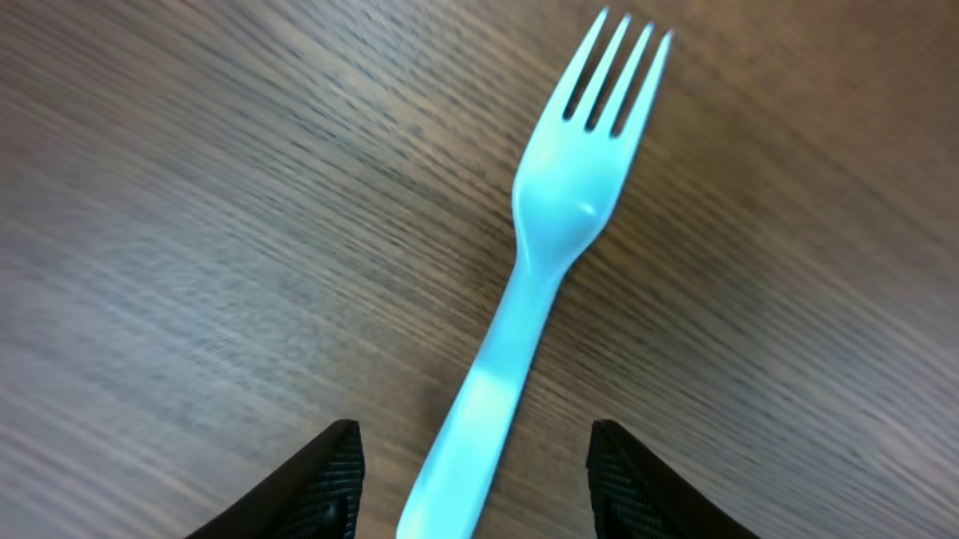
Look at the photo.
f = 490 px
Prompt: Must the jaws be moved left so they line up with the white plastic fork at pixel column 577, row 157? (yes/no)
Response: no

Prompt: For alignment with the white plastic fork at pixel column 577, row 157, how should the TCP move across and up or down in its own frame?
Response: Aligning the claw with the white plastic fork at pixel column 577, row 157 in the gripper's own frame takes 25 mm right and 44 mm up.

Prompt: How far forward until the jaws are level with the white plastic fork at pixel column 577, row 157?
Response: The gripper's remaining advance to be level with the white plastic fork at pixel column 577, row 157 is 50 mm.

